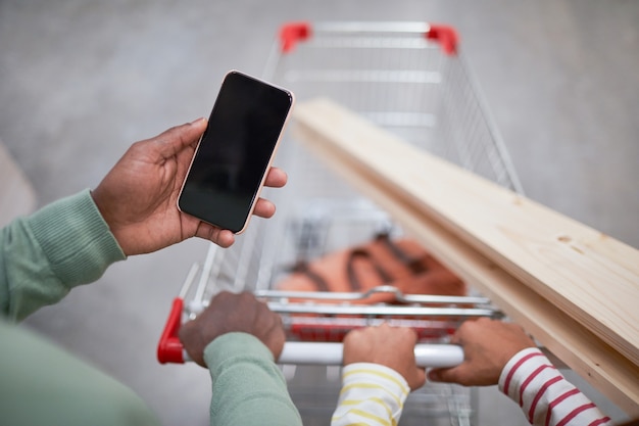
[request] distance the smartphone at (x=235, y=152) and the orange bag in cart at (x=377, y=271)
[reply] 44.5 cm
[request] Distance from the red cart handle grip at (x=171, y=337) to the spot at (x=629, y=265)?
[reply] 52.8 cm
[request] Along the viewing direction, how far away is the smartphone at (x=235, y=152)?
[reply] 65.7 cm
